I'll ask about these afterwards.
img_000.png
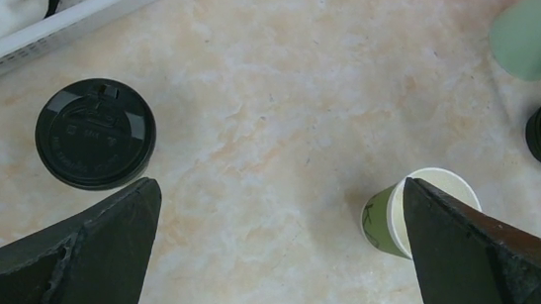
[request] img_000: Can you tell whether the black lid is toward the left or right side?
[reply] left
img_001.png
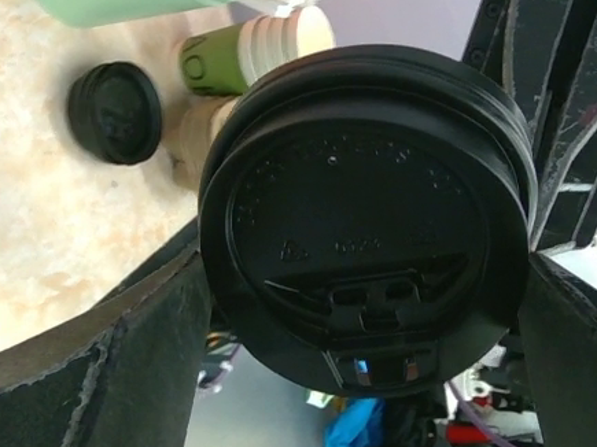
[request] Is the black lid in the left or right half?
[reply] left
